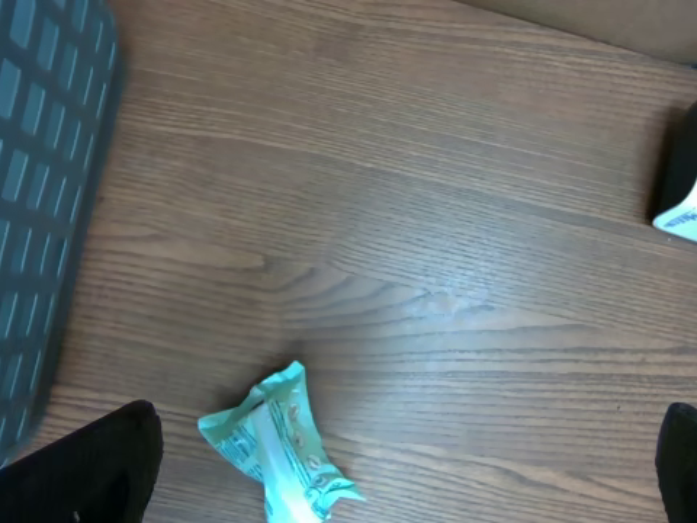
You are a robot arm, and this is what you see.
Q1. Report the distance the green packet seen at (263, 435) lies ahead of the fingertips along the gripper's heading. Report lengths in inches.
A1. 6.3 inches

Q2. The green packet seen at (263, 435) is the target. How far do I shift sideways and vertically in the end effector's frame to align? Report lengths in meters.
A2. left 0.092 meters / down 0.168 meters

